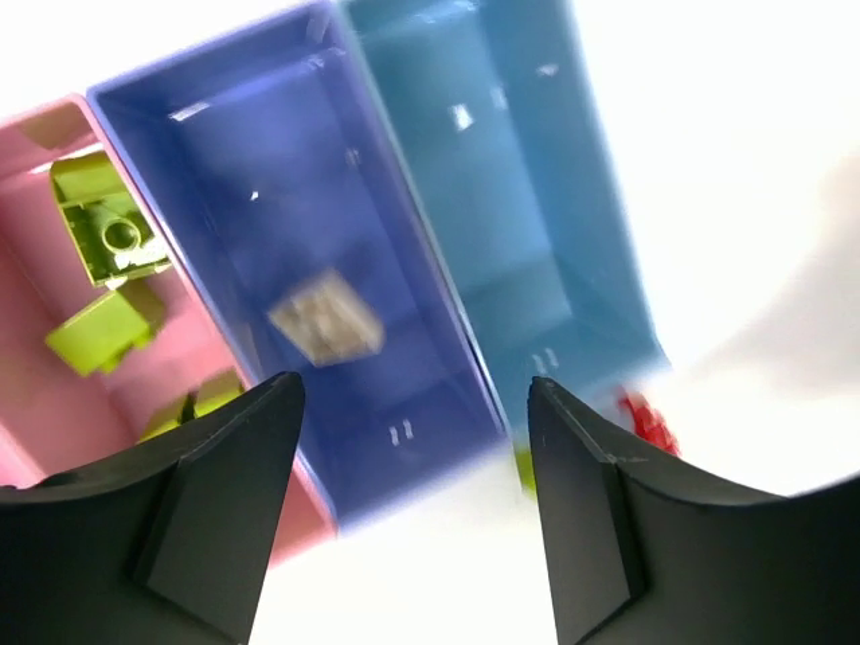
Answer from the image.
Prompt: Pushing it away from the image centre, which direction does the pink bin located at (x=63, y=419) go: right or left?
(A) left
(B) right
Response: A

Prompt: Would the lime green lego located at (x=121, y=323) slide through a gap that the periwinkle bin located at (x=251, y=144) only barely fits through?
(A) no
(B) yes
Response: B

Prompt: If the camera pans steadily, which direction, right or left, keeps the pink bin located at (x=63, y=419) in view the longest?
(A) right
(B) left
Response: B

